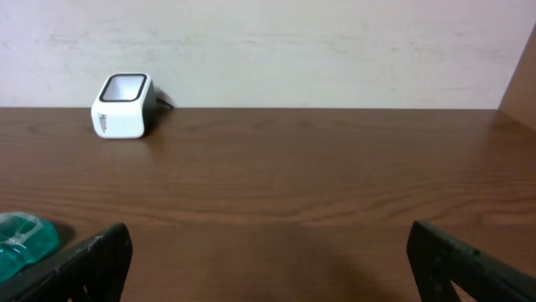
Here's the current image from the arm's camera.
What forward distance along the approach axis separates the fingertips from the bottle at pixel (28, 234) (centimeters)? 12.6 centimeters ahead.
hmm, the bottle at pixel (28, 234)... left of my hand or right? Hmm, left.
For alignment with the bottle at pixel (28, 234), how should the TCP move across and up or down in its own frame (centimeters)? It's 22.6 centimeters left and 10.8 centimeters down in the gripper's frame.
